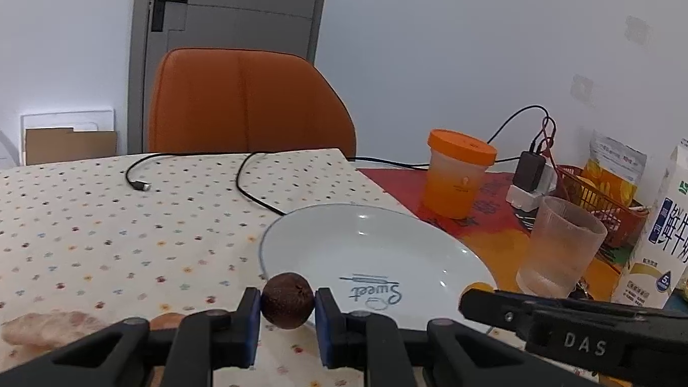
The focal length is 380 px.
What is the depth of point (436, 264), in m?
0.347
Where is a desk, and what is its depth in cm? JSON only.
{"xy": [67, 234], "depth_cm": 32.6}
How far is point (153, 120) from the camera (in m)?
0.561
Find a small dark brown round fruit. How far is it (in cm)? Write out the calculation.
Pixel: (287, 300)
Edges: (287, 272), (287, 329)
Size in the image = 329 - 272 = 57 px
Physical size ≈ 2.2 cm
Depth = focal length × physical size / size in the image = 380 × 2.2 / 57 = 14.7 cm
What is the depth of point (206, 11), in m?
1.482
